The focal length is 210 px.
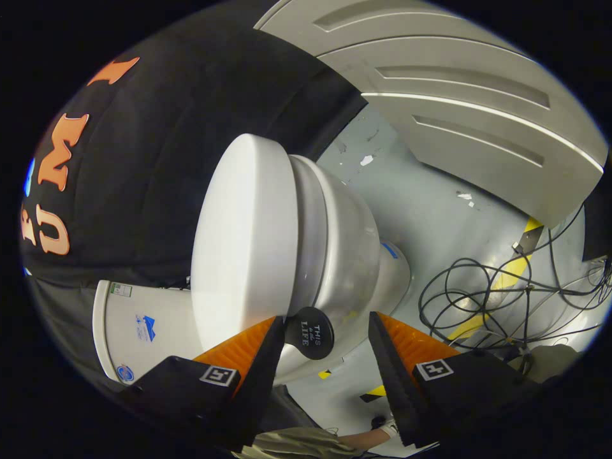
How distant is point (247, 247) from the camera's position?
0.426ft

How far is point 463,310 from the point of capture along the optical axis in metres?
0.325

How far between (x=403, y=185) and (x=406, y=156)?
0.379 ft

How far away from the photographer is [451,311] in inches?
14.52

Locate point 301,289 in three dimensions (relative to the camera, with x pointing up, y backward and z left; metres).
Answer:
(-0.049, -0.145, 0.004)

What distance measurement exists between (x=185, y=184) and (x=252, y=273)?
82.1cm

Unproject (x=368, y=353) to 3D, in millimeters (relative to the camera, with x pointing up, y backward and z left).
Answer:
(-402, -472, -170)

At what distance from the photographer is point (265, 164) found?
152mm

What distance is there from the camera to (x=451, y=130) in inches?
9.56

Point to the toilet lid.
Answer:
(241, 243)

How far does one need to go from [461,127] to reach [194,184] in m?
0.897

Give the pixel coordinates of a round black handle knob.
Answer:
[309, 332]

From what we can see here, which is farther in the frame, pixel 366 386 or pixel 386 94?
pixel 366 386

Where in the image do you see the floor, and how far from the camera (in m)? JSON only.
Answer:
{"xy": [433, 210], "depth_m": 0.476}

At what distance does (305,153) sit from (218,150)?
1.279 feet

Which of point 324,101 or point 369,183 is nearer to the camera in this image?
point 369,183

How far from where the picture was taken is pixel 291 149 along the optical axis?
2.859 feet

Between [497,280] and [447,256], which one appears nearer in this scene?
[497,280]

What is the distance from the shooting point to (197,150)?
684 millimetres

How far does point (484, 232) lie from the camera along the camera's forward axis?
0.359 meters
